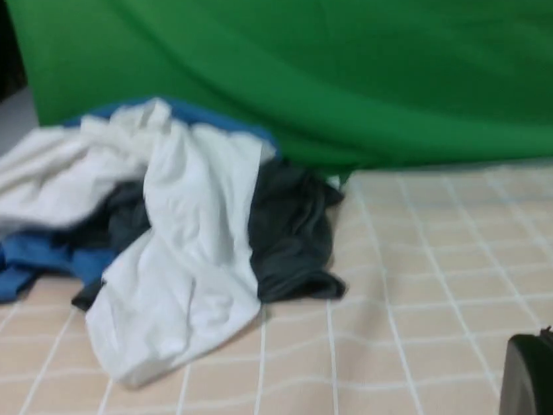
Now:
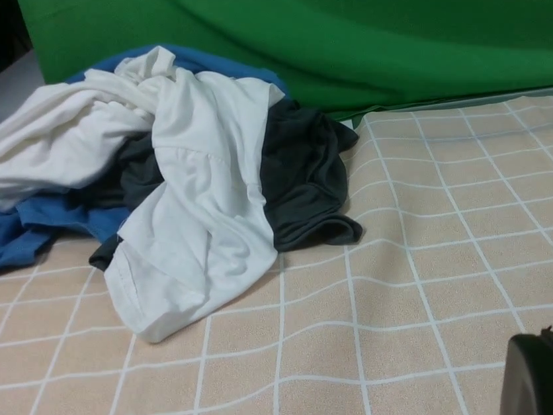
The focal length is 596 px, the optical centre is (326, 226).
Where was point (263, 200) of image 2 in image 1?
[249, 252]
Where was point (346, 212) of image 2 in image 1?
[330, 268]
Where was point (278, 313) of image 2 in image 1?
[258, 364]
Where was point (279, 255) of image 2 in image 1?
[262, 306]
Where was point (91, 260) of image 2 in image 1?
[73, 301]
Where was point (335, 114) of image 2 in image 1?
[322, 170]
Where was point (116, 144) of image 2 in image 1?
[107, 190]
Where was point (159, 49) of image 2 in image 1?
[156, 101]
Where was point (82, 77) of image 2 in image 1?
[78, 122]
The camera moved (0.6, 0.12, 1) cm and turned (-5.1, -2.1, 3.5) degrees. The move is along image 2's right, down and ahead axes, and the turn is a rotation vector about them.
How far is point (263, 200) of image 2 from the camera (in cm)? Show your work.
Same point in image 1: (249, 252)
Lens distortion: small
Corrected for the turn = (249, 252) rotated by (5.1, 2.1, -3.5) degrees = (271, 203)
Disparity in x = 271 − 263 = 8 px, too small to triangulate
Depth by eye ≈ 46.1 cm
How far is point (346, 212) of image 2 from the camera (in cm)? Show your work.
Same point in image 1: (330, 268)
Lens distortion: small
Corrected for the turn = (330, 268) rotated by (5.1, 2.1, -3.5) degrees = (353, 214)
Disparity in x = 353 − 346 = 7 px, too small to triangulate
Depth by eye ≈ 47.8 cm
